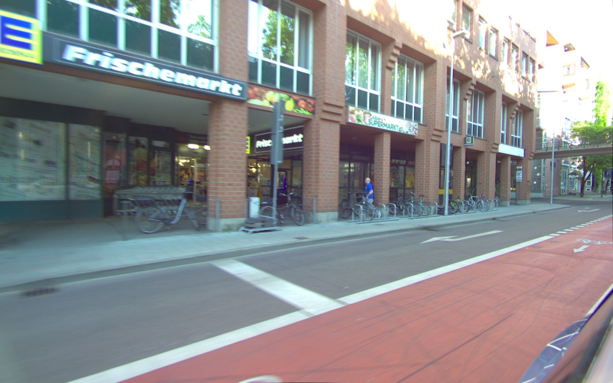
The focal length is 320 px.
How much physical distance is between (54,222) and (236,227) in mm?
5530

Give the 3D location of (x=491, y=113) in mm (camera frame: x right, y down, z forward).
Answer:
(12309, -4672, 20641)

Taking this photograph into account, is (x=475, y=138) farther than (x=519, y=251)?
Yes

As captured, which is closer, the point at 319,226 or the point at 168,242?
the point at 168,242

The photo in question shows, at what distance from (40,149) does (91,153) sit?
1.32 m

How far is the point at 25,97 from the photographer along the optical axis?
9.21m

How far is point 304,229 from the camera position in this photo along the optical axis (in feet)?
32.3

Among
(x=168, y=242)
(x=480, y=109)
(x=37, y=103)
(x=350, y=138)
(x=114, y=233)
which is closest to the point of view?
(x=168, y=242)

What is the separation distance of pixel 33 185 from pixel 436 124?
16.3 metres

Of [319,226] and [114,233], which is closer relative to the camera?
[114,233]

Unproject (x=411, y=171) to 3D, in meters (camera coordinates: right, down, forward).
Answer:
(7.64, -1.09, 22.26)

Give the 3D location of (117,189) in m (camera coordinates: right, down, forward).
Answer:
(-6.91, 0.04, 11.86)

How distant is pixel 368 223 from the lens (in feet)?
37.9

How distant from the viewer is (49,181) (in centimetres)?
985

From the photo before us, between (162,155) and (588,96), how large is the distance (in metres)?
66.5

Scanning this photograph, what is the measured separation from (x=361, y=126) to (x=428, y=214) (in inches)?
205

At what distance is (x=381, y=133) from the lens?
14.1m

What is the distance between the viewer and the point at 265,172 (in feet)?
58.0

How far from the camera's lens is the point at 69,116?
10.1 m

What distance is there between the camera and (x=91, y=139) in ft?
34.5

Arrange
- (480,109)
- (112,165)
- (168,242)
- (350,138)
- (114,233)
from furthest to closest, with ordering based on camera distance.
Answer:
(480,109) > (350,138) > (112,165) > (114,233) > (168,242)

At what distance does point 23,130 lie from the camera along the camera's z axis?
9456 mm

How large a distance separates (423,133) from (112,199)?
14.1 metres
